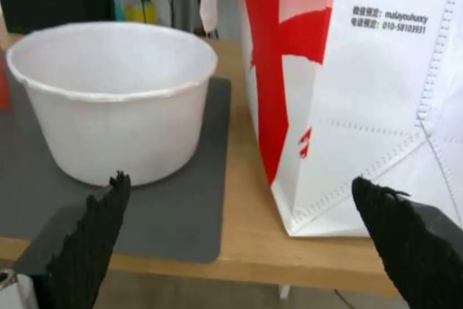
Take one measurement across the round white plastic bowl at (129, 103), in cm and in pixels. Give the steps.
Actual size ≈ 17.6 cm
Endpoints: (31, 103), (204, 103)
Size in the image = 204 − 31 = 173 px
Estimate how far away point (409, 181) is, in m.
0.250
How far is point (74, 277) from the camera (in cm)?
8.4
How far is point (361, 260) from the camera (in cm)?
27.4
